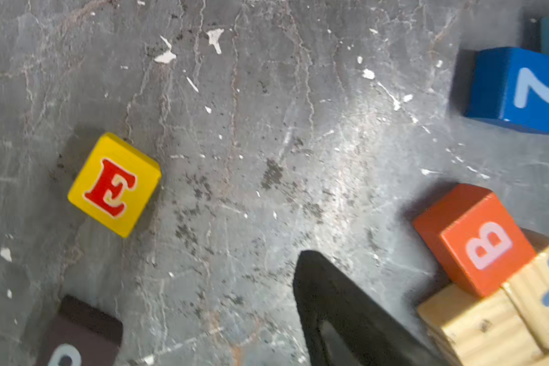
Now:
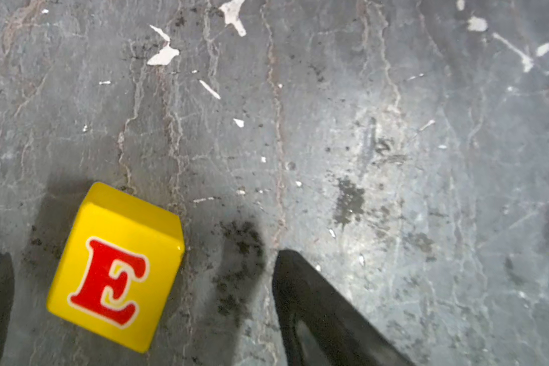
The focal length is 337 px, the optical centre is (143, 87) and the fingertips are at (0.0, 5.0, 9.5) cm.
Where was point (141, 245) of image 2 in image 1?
[134, 168]
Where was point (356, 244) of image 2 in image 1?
[273, 204]
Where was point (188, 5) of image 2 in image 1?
[187, 27]
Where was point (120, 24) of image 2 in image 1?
[141, 31]
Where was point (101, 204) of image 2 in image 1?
[112, 139]
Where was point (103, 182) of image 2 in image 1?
[112, 132]
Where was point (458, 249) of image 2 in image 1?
[339, 219]
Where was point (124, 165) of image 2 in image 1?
[128, 124]
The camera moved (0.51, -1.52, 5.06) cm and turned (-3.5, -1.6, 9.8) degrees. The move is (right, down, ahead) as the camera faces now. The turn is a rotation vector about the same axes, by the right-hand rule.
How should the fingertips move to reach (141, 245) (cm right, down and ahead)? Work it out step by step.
Match in image 1: (134, 168)
Lens distortion: small
Without the rotation = (134, 168) rotated by (3.5, 1.6, -9.8) degrees = (155, 146)
Shift in y = 146 - 245 = -99 px
Pixels from centre = 146 - 87 = 59 px
Depth = (focal length * move down - pixels from centre * move ahead) / shift = (337 * (-1.52) - 59 * 5.06) / (-99) = (-512.24 - 298.54) / (-99) = -810.78 / (-99) = 8.2 cm
Right of the camera ~ -0.1 cm
Down from the camera ~ 3.6 cm
From the fingertips = (right, down, depth) - fingertips = (-0.1, 3.6, 8.2) - (0.0, 5.0, 9.5) = (-0.1, -1.4, -1.3) cm
Between the fingers? no
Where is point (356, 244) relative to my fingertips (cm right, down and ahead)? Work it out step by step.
Match in image 1: (273, 204)
Lens distortion: small
Without the rotation = (273, 204) rotated by (3.5, 1.6, -9.8) degrees = (298, 158)
Shift in y = 158 - 244 = -86 px
Pixels from centre = 158 - 87 = 71 px
Depth = (focal length * move down - pixels from centre * move ahead) / shift = (337 * (-1.52) - 71 * 5.06) / (-86) = (-512.24 - 359.26) / (-86) = -871.5 / (-86) = 10.1 cm
Right of the camera ~ 6.4 cm
Down from the camera ~ 4.4 cm
From the fingertips = (right, down, depth) - fingertips = (6.4, 4.4, 10.1) - (0.0, 5.0, 9.5) = (6.4, -0.6, 0.6) cm
Between the fingers? no
